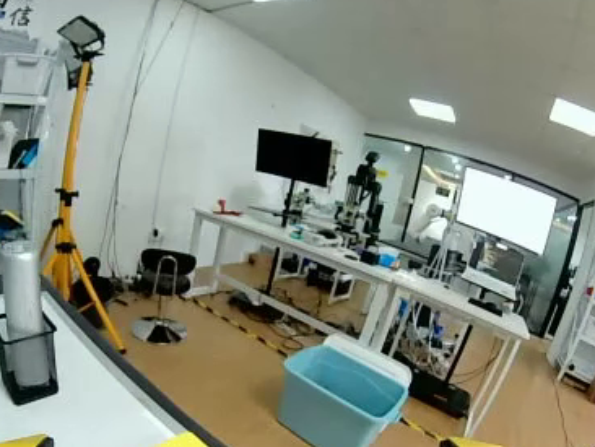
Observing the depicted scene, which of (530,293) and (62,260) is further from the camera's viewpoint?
(530,293)

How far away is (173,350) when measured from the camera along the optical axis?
1837mm

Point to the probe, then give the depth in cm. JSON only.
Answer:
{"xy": [23, 285], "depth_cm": 29.8}

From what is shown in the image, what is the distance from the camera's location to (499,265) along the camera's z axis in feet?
6.080

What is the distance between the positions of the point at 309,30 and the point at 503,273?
8.933ft

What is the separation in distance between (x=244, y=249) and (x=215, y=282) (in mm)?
1309

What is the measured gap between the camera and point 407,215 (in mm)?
5810

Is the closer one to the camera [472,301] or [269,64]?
[472,301]

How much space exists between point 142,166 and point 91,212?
0.589 m

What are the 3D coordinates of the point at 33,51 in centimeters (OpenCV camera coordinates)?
(-161.7, -127.3, 155.5)

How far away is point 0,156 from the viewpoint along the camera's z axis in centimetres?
130.9

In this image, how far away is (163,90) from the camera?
105.83 inches

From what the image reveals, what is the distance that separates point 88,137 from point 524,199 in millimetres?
2970

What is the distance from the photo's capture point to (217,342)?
6.805 feet

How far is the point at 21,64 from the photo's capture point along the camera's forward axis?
4.121 feet

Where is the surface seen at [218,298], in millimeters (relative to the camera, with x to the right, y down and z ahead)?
(-670, 631, 2813)

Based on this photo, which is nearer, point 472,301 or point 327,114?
point 472,301

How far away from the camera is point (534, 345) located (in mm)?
3777
